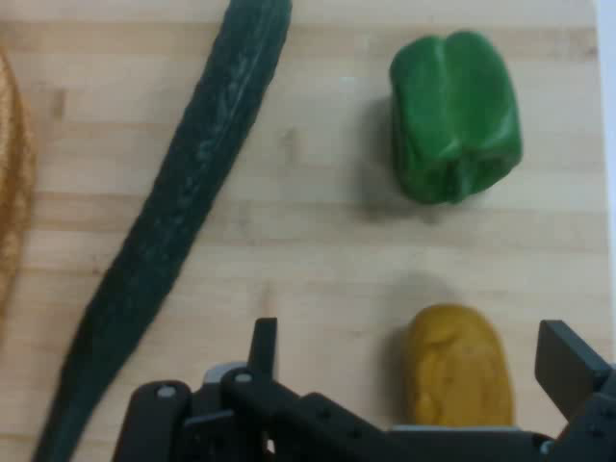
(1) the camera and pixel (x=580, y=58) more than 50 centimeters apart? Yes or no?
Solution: No.
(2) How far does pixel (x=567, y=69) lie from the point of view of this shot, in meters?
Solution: 0.353 meters.
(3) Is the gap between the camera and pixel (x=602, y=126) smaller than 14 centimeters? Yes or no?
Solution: No.
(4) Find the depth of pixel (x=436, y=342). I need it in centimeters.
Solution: 27.7 centimeters.
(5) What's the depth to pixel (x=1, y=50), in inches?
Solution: 12.9 inches.
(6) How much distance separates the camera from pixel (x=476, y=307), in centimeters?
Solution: 32.7 centimeters.
